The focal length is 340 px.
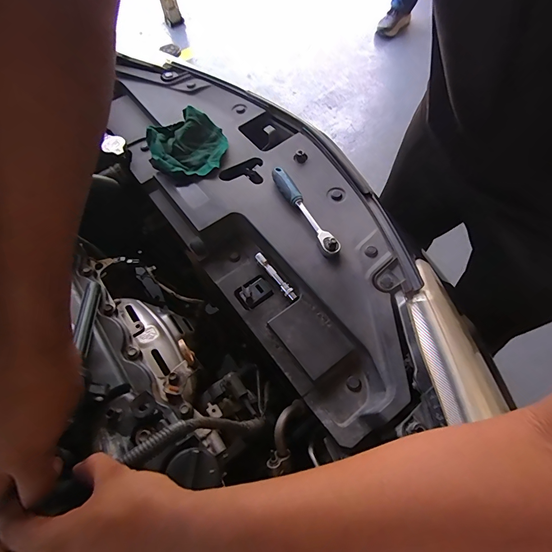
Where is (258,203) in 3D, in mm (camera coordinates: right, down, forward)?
(-29, -119, 556)

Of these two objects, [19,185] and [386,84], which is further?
[386,84]

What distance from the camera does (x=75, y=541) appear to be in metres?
0.229

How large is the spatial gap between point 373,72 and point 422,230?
1.544 meters

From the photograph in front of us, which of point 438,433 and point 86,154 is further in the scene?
point 86,154

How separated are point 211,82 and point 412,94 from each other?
134.7 cm

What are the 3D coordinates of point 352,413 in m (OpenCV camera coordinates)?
(0.095, 0.170, 0.419)

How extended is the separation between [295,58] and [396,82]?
1.889 ft

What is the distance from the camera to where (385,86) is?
69.53 inches

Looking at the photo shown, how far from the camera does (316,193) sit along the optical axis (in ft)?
1.870

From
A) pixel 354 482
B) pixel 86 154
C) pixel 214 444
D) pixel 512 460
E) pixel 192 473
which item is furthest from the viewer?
pixel 214 444

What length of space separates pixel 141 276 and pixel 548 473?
2.120ft

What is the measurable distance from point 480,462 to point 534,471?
22 millimetres

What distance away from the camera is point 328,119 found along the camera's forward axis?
168.7 cm

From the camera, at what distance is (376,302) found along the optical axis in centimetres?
44.8

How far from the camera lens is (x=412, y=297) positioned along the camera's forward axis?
17.81 inches

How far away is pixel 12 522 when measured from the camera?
9.76 inches

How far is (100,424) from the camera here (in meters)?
0.360

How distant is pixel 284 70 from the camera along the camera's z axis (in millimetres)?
1888

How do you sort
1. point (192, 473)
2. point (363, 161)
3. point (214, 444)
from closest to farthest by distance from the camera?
point (192, 473), point (214, 444), point (363, 161)

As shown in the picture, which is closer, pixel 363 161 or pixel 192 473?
pixel 192 473

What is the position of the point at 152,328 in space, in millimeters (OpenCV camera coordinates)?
(-201, 85, 553)

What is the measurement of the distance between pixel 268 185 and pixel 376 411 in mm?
382
